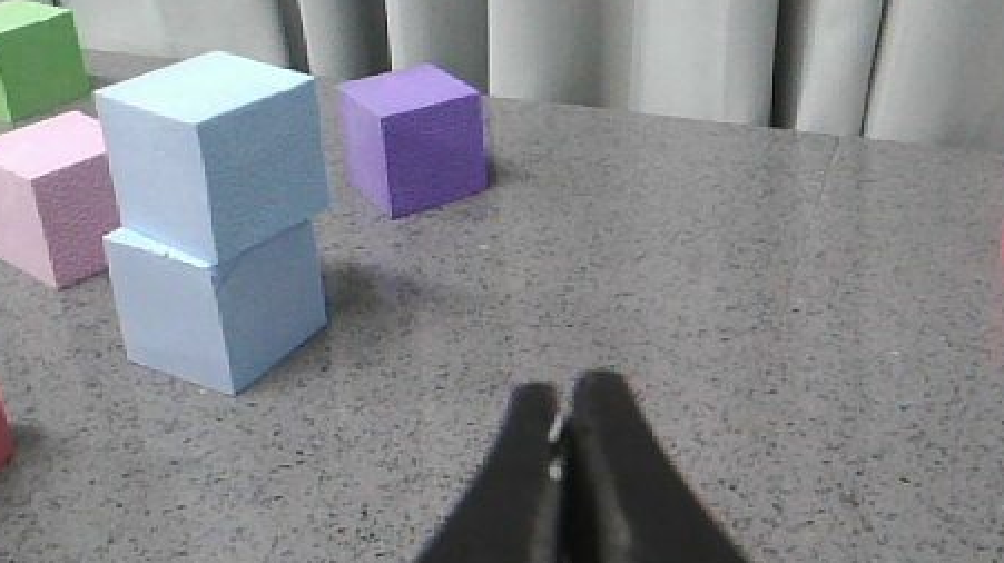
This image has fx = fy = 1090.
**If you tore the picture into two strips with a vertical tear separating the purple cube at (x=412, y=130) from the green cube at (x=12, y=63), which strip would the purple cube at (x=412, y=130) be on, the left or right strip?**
right

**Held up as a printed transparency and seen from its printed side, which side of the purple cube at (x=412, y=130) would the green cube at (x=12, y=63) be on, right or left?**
left

